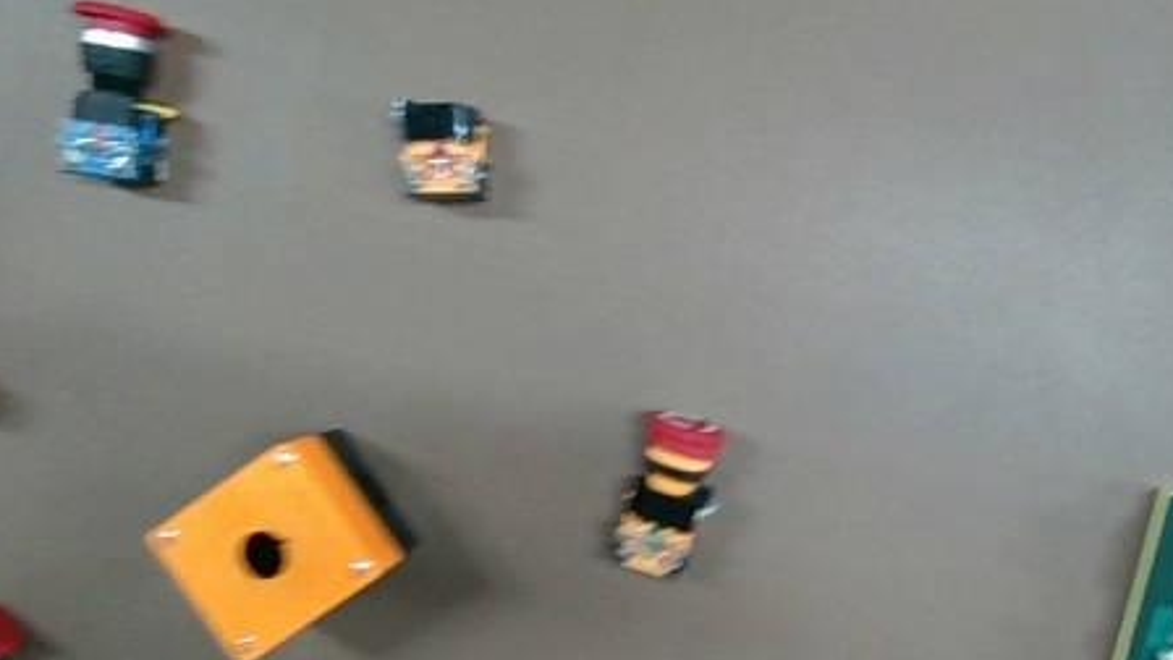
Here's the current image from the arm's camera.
- How wide is the orange box, so I know how far to open the claw? In millimeters, please. A rough figure will do.
- Around 96 millimeters
- what is distance of the orange box to the camera
In millimeters, please. A rough figure will do.
- Around 441 millimeters
